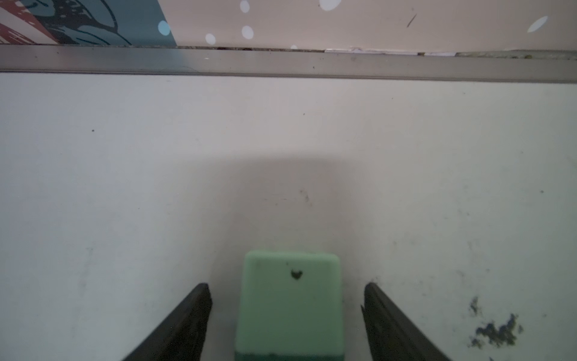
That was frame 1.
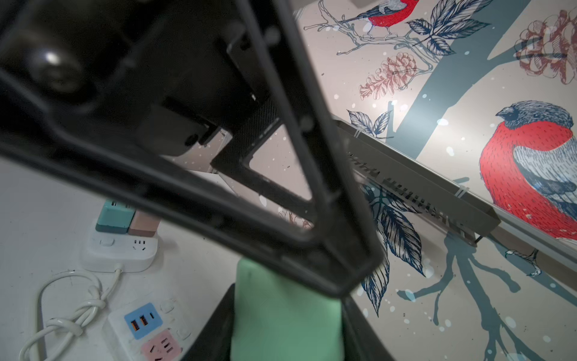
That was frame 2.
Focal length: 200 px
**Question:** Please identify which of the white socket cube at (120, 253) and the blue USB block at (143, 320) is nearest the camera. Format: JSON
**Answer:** {"result": "blue USB block"}

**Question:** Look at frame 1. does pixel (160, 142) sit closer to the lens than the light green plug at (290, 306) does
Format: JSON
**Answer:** {"result": false}

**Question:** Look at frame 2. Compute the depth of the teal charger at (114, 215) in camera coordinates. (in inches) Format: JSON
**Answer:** {"result_in": 12.6}

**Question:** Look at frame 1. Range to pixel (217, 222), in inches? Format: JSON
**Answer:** {"result_in": 4.3}

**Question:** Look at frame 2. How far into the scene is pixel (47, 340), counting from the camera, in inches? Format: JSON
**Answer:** {"result_in": 8.8}

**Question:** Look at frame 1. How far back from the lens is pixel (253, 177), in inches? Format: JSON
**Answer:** {"result_in": 4.5}

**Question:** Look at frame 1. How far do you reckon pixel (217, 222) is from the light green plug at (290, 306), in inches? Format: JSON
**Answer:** {"result_in": 2.2}

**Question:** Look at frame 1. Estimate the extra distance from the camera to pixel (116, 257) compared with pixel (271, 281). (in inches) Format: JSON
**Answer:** {"result_in": 0.9}

